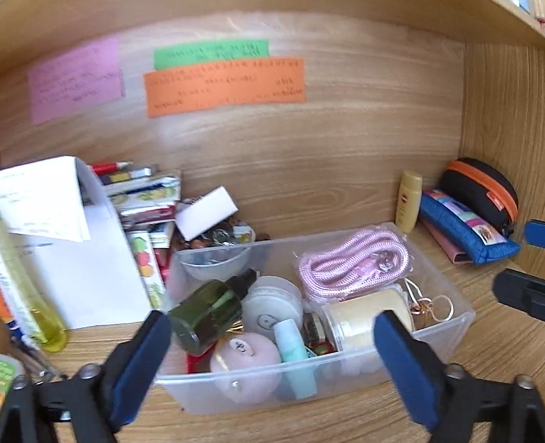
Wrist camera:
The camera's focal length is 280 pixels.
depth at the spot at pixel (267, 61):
32.1 cm
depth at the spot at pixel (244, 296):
23.6 cm
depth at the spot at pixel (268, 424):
18.7 cm
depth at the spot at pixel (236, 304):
22.0 cm
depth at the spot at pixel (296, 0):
27.6 cm
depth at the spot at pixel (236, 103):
34.0 cm
